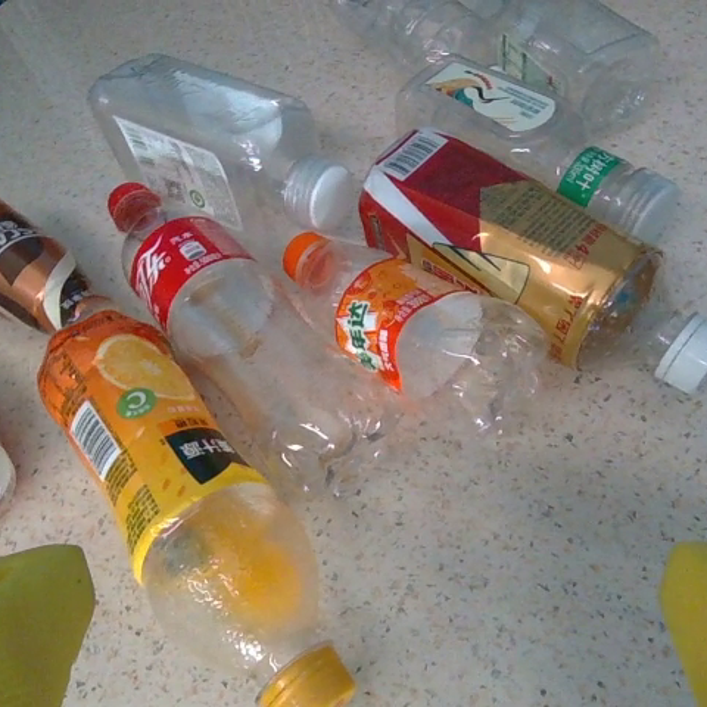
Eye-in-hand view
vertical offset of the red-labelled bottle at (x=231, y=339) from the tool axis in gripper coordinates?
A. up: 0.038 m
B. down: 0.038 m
B. down: 0.038 m
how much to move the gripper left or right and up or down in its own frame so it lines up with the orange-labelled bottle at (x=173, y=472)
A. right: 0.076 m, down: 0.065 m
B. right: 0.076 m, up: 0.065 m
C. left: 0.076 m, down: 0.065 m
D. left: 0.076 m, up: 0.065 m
C. left: 0.076 m, down: 0.065 m
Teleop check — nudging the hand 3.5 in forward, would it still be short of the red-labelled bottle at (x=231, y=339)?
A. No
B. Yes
B. Yes
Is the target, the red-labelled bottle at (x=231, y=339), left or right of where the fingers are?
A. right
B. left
B. left
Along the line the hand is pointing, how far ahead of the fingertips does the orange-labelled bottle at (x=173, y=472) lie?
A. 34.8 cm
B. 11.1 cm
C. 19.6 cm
B. 11.1 cm
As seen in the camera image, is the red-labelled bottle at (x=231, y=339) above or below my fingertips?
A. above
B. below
A. above
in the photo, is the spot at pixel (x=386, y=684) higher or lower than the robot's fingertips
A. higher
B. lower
B. lower
